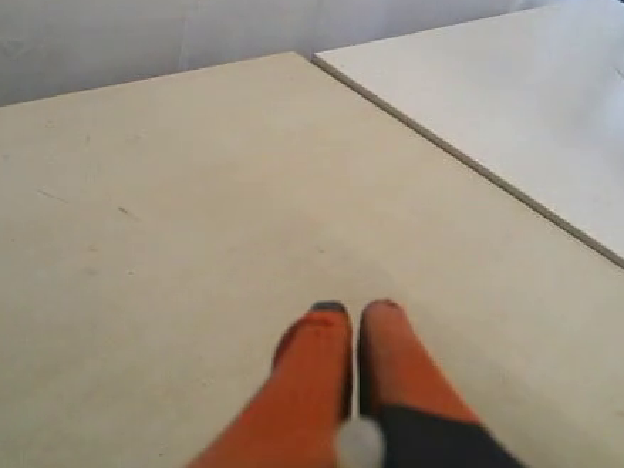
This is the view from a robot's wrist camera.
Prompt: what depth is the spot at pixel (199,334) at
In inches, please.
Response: 20.9 in.

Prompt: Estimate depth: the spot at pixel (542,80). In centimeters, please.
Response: 122.9 cm.

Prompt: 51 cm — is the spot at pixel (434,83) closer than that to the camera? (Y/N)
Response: N.

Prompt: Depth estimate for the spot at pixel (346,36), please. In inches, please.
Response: 44.1 in.

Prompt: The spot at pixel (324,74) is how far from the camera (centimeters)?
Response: 96.5 cm.

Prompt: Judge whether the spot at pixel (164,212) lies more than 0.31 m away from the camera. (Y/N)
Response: Y.

